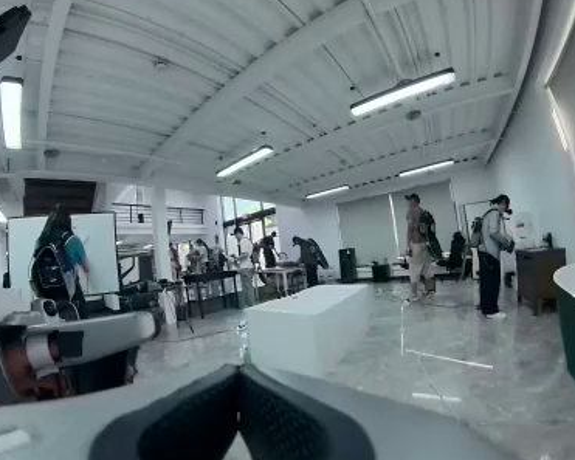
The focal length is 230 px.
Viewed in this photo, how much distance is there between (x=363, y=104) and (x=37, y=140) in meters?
3.81

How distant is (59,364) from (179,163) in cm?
384.3

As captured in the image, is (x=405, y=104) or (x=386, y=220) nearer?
(x=405, y=104)

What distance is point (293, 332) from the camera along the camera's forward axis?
5.982ft

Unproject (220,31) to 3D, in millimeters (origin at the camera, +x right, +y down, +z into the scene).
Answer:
(-483, -1700, 1617)

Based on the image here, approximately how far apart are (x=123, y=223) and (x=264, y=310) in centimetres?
455.2

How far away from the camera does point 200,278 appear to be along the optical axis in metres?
3.93

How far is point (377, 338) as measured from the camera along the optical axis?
8.149 feet

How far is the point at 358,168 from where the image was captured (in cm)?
526.9

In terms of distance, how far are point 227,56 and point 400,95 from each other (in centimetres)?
181.0

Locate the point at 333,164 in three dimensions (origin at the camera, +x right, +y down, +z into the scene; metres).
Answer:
(1.028, -1.414, 5.102)

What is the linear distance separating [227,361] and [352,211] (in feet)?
15.10

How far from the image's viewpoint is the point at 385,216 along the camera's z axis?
17.661 ft

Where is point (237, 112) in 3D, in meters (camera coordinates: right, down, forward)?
(-0.592, -1.529, 2.814)

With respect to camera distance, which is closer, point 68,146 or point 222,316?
point 68,146

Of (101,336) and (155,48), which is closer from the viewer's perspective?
(101,336)

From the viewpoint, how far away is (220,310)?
14.512 feet

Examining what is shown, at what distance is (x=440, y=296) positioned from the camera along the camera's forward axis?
397.7cm

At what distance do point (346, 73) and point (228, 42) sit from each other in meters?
1.32

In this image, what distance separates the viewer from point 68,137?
218.1 centimetres

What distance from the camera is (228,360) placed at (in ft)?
7.03

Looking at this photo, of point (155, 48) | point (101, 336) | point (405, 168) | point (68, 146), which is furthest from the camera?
point (405, 168)

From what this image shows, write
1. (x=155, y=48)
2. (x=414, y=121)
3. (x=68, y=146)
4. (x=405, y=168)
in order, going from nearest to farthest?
(x=155, y=48)
(x=68, y=146)
(x=414, y=121)
(x=405, y=168)
